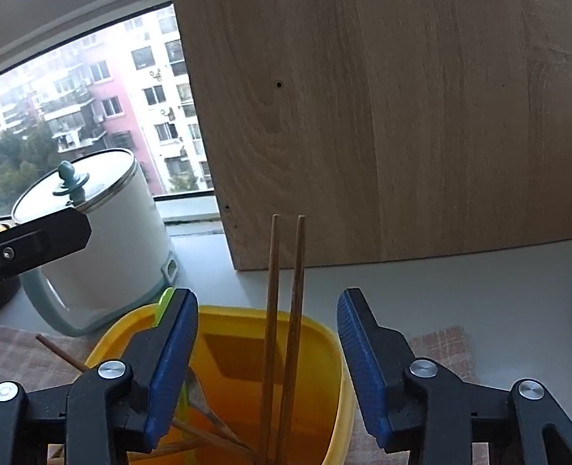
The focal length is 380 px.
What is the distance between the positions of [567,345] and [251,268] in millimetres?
357

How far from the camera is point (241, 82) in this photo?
336 millimetres

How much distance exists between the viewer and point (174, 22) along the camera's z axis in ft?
1.322

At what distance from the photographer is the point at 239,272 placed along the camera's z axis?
44.3 cm

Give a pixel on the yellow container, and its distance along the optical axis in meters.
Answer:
[324,347], 0.185 meters

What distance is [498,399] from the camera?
0.241 feet

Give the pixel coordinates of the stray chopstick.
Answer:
(59, 353)

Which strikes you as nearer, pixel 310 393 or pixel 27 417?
pixel 27 417

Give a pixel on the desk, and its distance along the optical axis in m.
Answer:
[518,283], 0.342 m

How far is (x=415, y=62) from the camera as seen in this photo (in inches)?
11.96

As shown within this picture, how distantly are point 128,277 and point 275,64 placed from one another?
0.271 metres

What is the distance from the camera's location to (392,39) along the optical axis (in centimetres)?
29.6

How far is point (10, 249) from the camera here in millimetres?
114

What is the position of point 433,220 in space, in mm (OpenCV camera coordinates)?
(158, -11, 379)

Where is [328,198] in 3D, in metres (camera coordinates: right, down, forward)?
(0.044, -0.035, 0.383)

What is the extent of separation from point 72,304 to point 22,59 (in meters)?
0.381

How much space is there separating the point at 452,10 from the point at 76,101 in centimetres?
52.0

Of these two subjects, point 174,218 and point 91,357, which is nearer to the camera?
point 91,357

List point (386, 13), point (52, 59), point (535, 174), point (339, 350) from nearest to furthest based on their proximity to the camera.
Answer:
1. point (339, 350)
2. point (386, 13)
3. point (535, 174)
4. point (52, 59)

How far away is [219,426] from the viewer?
218mm
